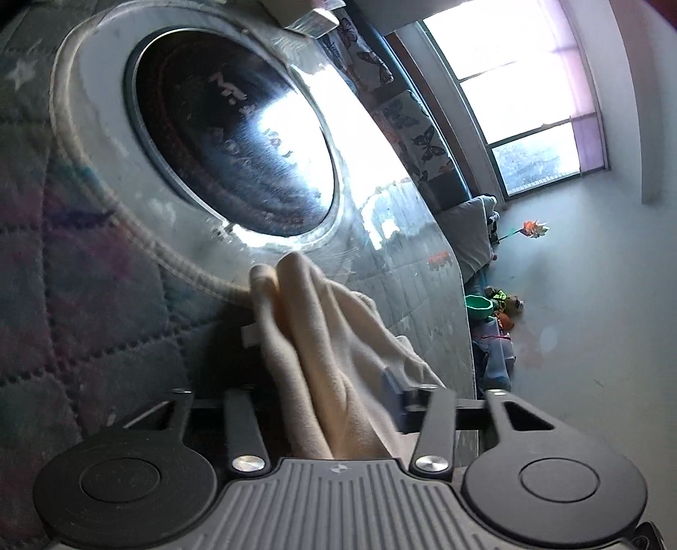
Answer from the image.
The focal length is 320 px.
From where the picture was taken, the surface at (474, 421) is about 0.09 m away.
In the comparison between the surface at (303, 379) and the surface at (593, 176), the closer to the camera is the surface at (303, 379).
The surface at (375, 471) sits 0.06 m from the camera.
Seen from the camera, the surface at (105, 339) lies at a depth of 0.10 m.
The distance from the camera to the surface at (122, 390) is 0.10 m.
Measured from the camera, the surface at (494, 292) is 2.33 m away.
